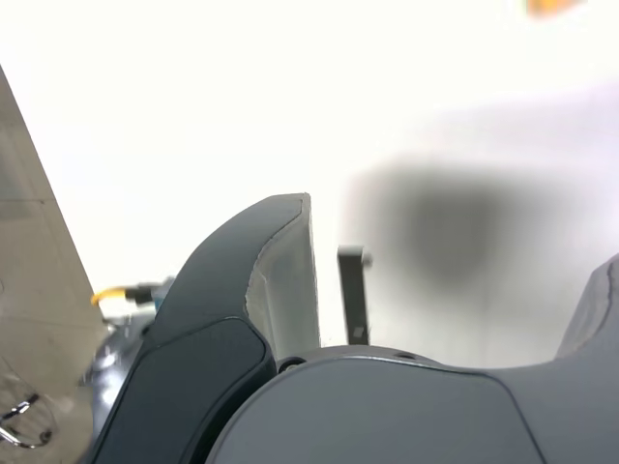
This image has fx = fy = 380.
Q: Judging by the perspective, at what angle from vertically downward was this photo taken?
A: 30 deg
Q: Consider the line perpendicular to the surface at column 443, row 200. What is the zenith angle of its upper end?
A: 0 deg
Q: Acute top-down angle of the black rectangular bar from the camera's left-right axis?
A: 82 deg
